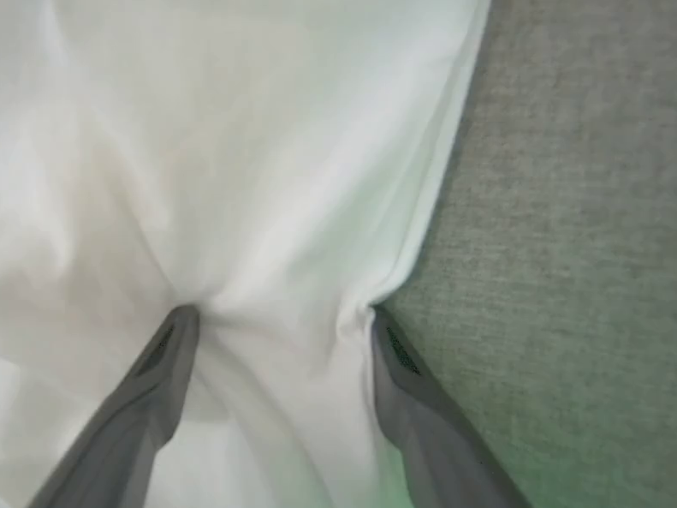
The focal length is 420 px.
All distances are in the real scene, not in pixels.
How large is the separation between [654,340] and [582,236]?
23 millimetres

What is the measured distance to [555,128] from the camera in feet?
0.30

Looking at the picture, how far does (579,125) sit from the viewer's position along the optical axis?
0.290 ft

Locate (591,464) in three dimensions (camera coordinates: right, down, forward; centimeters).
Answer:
(5.0, 4.2, 8.8)

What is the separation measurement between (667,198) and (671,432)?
4.3 centimetres

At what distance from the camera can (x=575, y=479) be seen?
0.09 meters

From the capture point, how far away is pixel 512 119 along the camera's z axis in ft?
0.31

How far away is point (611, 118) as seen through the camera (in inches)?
3.39

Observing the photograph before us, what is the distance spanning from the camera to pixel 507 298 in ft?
0.31

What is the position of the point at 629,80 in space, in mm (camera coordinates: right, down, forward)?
(53, -32, 84)

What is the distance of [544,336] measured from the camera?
92 millimetres

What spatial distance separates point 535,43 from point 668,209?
4.0cm

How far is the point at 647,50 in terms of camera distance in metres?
0.08

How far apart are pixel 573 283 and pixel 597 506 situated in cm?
4.5

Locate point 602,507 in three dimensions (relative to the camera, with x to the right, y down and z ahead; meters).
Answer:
(0.052, 0.050, 0.088)

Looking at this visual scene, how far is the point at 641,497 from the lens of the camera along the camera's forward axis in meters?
0.09

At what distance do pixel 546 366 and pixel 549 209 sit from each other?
32 mm

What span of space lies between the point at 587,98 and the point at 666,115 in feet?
0.04
